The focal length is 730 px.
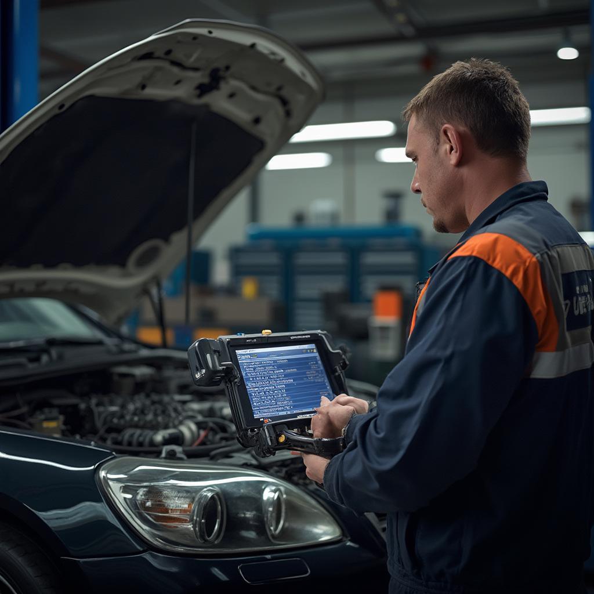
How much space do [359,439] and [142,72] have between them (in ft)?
4.66

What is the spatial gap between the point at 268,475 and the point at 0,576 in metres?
0.62

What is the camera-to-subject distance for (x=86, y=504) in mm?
1529

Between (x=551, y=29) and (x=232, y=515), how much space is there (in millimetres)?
7899

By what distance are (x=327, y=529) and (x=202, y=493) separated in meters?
0.32

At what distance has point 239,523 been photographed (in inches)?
64.3

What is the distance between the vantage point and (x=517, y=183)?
3.82 ft

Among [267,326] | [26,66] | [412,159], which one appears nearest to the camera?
[412,159]

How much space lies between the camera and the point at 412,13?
28.6ft

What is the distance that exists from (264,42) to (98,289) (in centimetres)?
125

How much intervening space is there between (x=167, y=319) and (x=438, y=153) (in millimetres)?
6621

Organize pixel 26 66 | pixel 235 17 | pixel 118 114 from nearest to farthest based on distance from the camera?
pixel 118 114, pixel 26 66, pixel 235 17

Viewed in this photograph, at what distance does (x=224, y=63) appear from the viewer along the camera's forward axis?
2293 mm

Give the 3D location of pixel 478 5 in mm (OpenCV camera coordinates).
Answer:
(2097, -3373, 8430)

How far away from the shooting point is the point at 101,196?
102 inches

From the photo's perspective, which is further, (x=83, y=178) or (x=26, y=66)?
(x=26, y=66)

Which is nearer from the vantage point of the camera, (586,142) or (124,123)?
(124,123)

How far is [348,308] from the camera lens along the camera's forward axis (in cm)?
673

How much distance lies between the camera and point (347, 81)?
1251 cm

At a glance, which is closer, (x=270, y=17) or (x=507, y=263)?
(x=507, y=263)

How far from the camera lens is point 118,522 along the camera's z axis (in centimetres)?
152

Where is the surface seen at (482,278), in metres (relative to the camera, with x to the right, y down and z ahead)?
(0.26, -0.03, 1.02)

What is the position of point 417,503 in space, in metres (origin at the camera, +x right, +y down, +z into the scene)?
(0.18, 0.30, 1.07)
